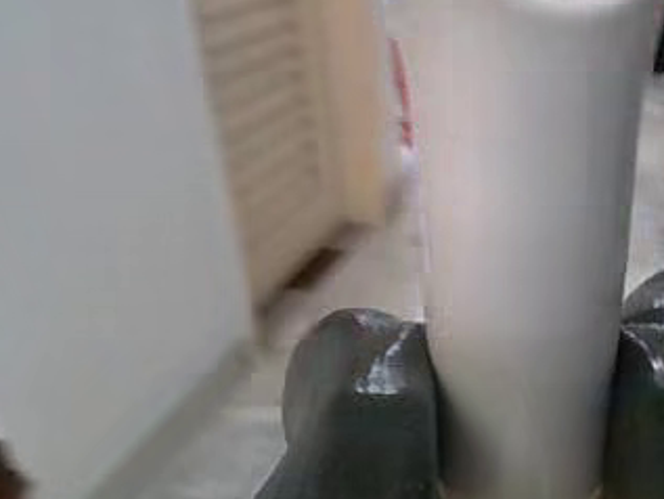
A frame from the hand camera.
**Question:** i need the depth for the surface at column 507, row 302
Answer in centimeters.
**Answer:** 7.9 centimeters.

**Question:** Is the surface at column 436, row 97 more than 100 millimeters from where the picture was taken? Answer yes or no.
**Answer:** No.

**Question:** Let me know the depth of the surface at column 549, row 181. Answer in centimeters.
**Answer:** 7.3 centimeters.

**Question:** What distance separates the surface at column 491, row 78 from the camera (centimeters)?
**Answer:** 6.8 centimeters.

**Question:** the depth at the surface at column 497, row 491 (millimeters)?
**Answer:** 85 millimeters.

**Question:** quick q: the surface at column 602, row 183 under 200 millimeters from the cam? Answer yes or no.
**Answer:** Yes.

